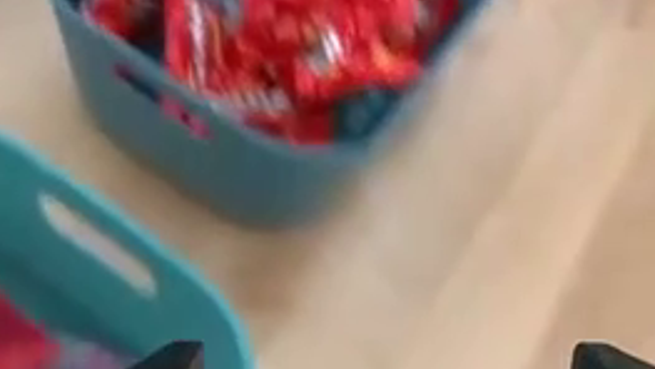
1. Which sits further from the lens, the point at 21,273 or the point at 623,327?
the point at 623,327
2. the depth at the point at 100,168?
~34.1 centimeters
3. Which sits in front relative to the camera, the point at 526,310 or the point at 80,46?
the point at 80,46
4. Estimate how far the point at 526,310 lies from the point at 322,61 in the physical scene.
~14.1 centimeters
